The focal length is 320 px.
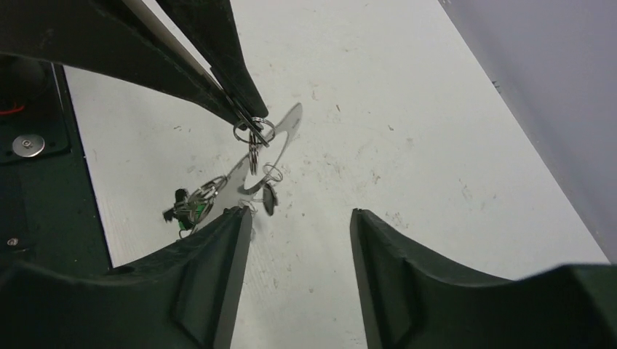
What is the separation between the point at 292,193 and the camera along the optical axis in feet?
1.387

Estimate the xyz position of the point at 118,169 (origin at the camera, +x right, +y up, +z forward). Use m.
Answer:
(-0.223, 0.005, 0.372)

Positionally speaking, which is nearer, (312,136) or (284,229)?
(284,229)

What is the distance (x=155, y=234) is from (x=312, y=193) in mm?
199

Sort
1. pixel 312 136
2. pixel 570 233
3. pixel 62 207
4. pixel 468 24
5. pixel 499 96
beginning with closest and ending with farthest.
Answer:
pixel 62 207, pixel 312 136, pixel 570 233, pixel 499 96, pixel 468 24

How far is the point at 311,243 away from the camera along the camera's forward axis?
404 mm

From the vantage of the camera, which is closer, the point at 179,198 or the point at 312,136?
the point at 179,198

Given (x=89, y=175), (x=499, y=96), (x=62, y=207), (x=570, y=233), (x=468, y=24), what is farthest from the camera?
(x=468, y=24)

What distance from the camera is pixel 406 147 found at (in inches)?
19.91

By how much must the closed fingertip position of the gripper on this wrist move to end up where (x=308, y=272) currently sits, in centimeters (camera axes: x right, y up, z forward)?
(0.6, -10.3, 24.0)

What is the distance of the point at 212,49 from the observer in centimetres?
9.6

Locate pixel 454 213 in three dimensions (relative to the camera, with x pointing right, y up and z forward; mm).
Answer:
(228, -60, 483)

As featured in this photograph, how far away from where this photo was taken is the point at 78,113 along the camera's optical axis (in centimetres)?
38.4

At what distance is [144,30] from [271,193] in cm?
33.8

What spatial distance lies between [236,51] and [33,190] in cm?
36.5

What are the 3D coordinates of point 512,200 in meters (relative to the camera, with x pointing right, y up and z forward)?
(0.348, -0.044, 0.527)

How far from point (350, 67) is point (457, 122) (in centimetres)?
21.5

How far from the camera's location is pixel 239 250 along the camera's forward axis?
129 millimetres

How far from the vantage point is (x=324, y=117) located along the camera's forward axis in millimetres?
483

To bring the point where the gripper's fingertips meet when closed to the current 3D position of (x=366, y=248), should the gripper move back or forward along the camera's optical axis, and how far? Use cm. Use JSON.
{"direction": "back", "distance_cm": 3.3}

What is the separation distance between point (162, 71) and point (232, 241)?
0.203 feet

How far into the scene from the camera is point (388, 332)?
0.089 meters

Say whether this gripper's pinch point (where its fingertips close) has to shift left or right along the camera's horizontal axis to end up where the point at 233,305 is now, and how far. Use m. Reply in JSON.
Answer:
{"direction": "left", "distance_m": 0.025}

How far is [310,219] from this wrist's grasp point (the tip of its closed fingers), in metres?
0.270

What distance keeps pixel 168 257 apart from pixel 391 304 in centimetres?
6.1

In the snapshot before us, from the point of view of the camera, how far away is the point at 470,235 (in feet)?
1.566

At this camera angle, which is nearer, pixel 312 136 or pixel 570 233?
pixel 312 136
